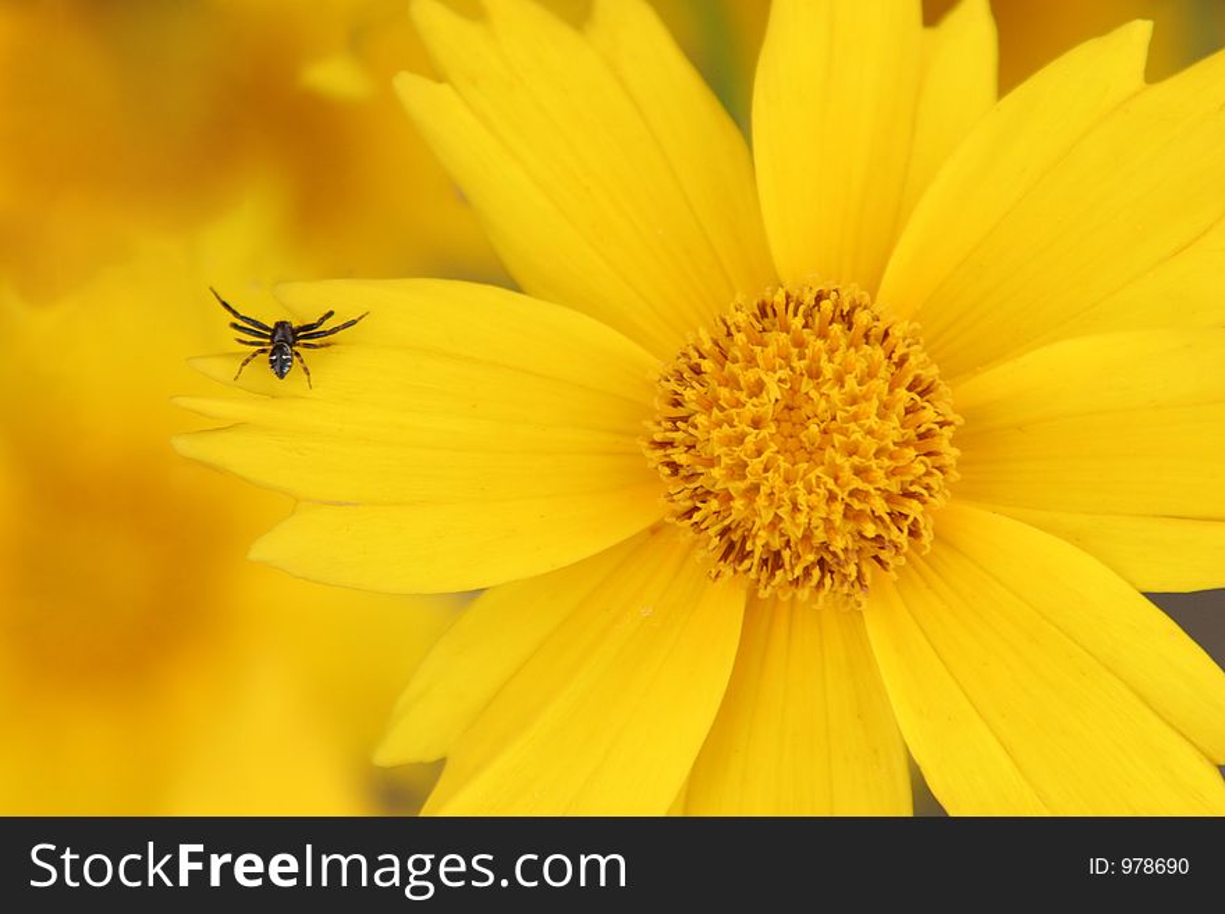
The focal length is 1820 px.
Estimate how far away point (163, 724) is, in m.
0.10
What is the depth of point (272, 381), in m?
0.08
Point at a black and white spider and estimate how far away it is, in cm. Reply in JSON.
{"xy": [281, 338], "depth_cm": 8.1}
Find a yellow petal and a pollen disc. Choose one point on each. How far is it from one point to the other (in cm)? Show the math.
Yellow petal: pixel (443, 440), depth ~ 8.1 cm
Pollen disc: pixel (805, 441), depth ~ 7.9 cm
Gap in the image plane ~ 1.6 cm
Depth gap = 8.1 - 7.9 = 0.2 cm
Distance = sqrt(gap in the image plane**2 + depth gap**2) = sqrt(1.6**2 + 0.2**2) = 1.6 cm
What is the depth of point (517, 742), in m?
0.08
